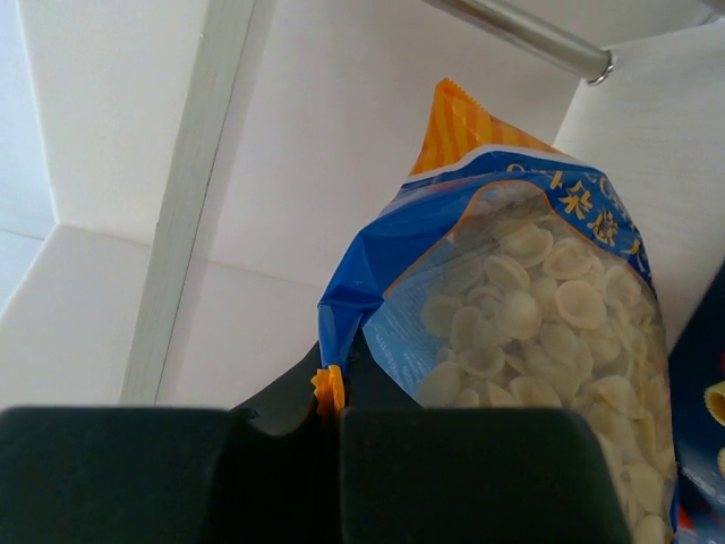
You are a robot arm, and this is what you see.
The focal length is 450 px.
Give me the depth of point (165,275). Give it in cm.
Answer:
18.3 cm
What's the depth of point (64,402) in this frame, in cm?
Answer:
46.4 cm
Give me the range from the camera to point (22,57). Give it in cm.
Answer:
41.5 cm
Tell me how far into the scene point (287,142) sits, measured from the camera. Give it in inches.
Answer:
19.1 in
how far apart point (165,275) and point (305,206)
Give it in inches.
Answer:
15.2 in
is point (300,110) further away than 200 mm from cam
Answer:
yes
